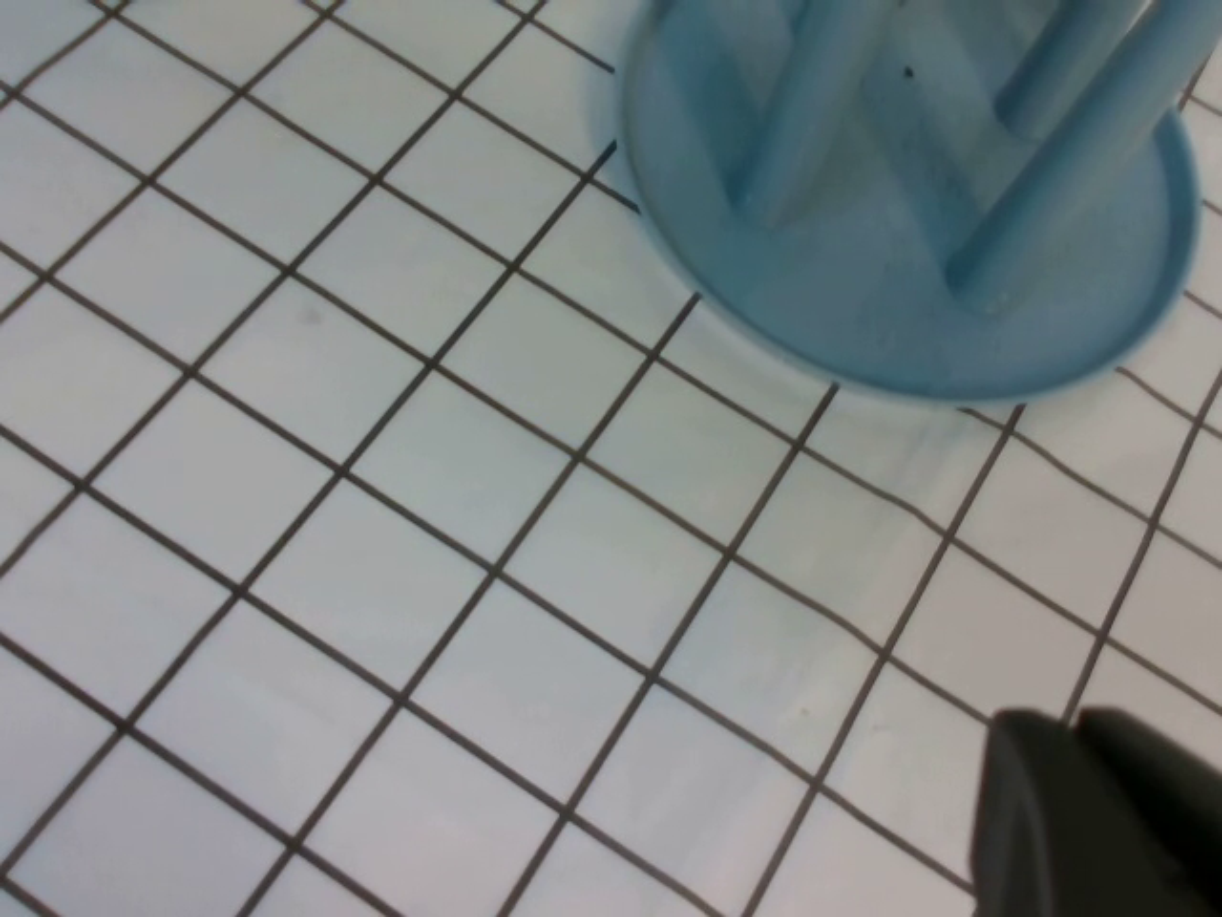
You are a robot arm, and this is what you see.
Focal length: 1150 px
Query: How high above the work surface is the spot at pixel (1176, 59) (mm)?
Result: 104
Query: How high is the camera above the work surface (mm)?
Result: 287
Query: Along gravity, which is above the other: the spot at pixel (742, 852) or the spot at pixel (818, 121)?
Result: spot at pixel (818, 121)
